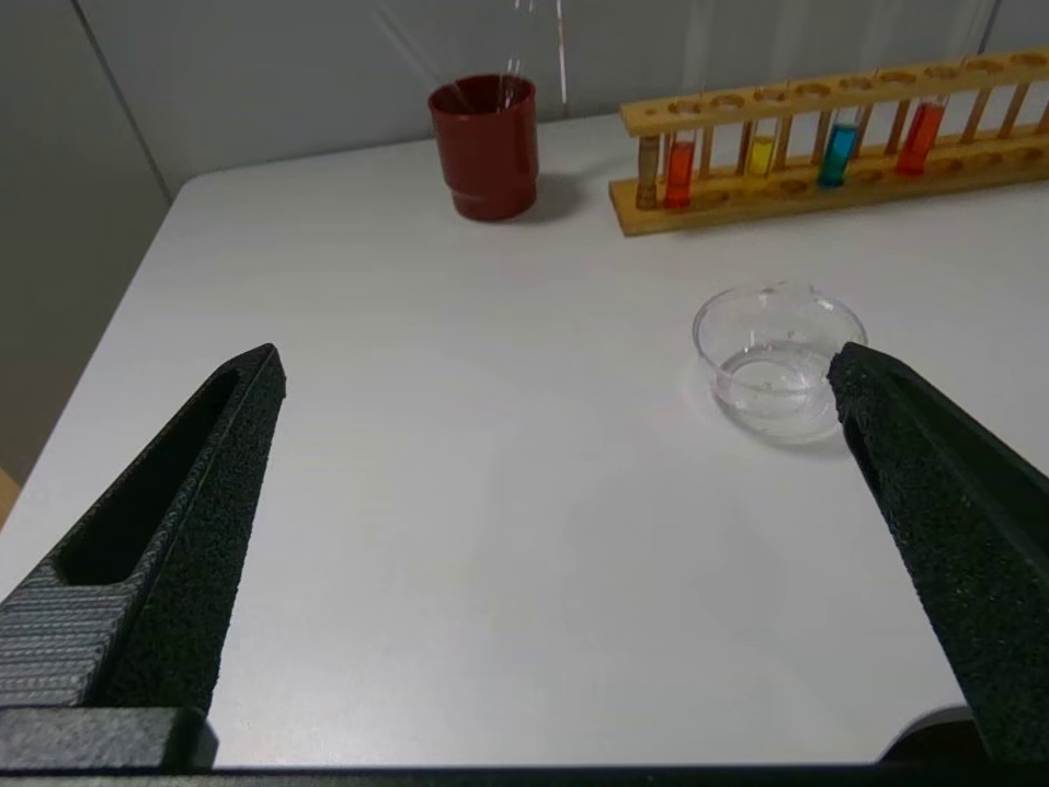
Suppose someone rolled the orange-red liquid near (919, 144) directly at the dark red cup. Would it head toward the right or left of the photo? left
If arms enter from the left and right edges of the photo and the nearer arm always does the grasp, should the right arm take the orange-red liquid? yes
